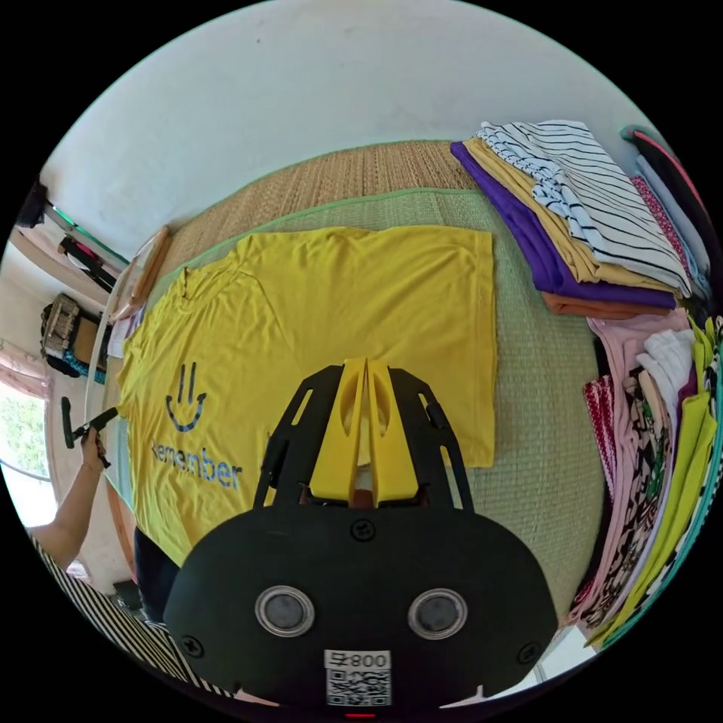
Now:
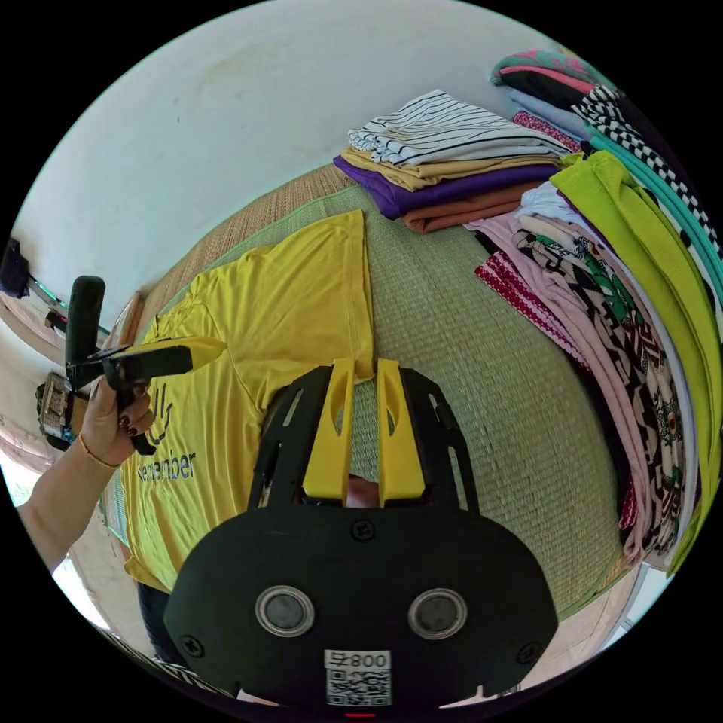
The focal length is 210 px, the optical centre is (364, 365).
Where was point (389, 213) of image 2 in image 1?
[541, 284]
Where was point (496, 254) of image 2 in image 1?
[605, 379]
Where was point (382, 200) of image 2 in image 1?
[537, 263]
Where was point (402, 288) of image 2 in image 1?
[523, 381]
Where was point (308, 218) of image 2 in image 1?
[416, 212]
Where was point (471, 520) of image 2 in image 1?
on the gripper
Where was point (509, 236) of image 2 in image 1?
[622, 367]
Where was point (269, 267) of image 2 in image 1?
[361, 263]
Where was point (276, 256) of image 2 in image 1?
[371, 250]
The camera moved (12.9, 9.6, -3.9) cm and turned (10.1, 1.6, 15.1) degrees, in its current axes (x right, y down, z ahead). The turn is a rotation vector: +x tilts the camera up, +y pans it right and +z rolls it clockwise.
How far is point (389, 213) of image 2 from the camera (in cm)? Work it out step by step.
Same point in image 1: (541, 284)
Lens distortion: too large to triangulate
Estimated depth ~ 23.1 cm
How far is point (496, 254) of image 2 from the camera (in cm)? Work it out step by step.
Same point in image 1: (605, 379)
Lens distortion: too large to triangulate
Estimated depth ~ 19.6 cm
